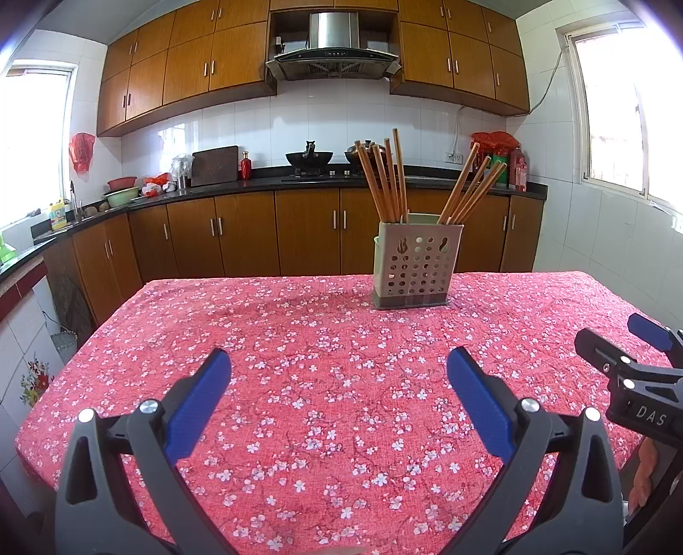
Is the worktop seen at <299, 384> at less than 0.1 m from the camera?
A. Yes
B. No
B.
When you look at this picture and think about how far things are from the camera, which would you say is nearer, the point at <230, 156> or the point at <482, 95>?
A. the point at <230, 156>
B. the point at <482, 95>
B.
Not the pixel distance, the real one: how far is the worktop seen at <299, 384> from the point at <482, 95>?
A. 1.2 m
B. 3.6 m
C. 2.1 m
C.
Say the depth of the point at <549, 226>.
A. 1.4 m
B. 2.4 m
A.
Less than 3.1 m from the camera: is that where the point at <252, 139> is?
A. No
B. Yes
B.
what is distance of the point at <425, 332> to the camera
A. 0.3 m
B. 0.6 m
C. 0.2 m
A.
